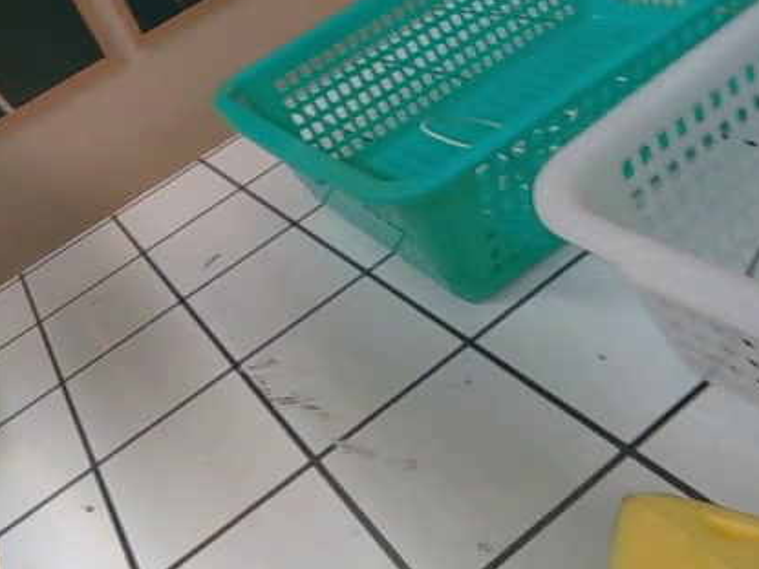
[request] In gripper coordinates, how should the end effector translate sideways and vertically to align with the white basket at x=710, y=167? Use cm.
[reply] Right 17.6 centimeters and down 2.3 centimeters.
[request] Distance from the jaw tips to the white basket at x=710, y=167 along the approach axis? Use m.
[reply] 0.222 meters.
